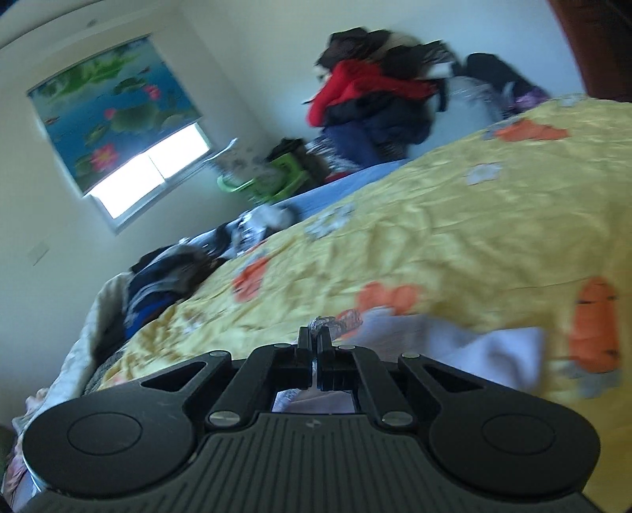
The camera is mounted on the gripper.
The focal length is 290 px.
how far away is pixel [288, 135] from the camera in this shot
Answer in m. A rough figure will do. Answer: about 2.5 meters
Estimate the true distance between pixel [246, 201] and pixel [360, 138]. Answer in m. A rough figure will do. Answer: about 1.3 meters
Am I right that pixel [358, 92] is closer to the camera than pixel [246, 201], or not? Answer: yes
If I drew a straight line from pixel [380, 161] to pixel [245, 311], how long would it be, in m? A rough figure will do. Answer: about 1.1 meters
